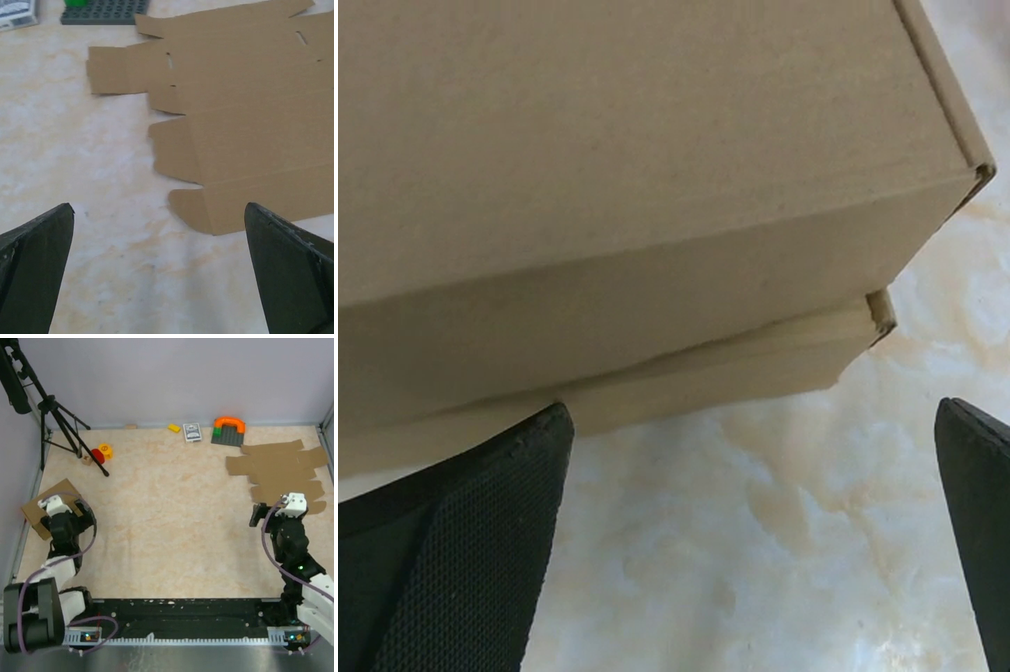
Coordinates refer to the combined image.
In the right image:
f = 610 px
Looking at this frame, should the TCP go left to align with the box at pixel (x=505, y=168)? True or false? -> True.
